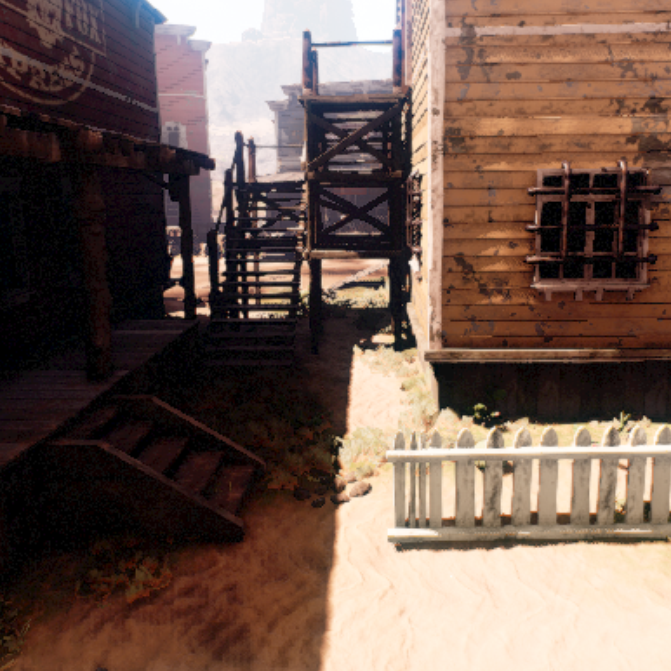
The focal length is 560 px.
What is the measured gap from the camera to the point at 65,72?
8649mm

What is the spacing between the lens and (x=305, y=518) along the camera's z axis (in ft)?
18.3

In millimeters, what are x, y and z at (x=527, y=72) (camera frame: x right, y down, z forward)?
(2368, -3250, 6413)

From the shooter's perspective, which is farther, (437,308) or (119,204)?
(119,204)

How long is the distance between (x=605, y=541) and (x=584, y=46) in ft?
18.0

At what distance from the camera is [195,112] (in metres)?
32.4

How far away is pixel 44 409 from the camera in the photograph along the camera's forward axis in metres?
5.77

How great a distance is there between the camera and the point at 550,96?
6.46 m

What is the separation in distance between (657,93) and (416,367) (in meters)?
5.42

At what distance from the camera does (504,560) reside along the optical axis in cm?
486

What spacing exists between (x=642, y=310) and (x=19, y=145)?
23.4 feet

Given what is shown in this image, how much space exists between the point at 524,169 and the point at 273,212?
2456 cm

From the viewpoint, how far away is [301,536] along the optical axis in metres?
5.33

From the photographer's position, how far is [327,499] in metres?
5.89

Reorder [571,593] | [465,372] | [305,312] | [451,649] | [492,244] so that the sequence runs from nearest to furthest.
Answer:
1. [451,649]
2. [571,593]
3. [492,244]
4. [465,372]
5. [305,312]

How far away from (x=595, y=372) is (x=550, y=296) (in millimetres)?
1284

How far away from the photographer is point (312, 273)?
10498 millimetres

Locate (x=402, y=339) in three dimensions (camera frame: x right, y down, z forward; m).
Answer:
(1.39, 0.02, 11.41)

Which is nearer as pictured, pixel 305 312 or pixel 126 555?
pixel 126 555

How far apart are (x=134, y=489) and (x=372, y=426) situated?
3.32 metres

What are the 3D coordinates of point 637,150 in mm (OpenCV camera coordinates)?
(3762, -2321, 6562)

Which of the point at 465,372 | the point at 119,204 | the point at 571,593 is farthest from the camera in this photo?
the point at 119,204

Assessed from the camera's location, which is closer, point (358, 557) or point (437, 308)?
point (358, 557)
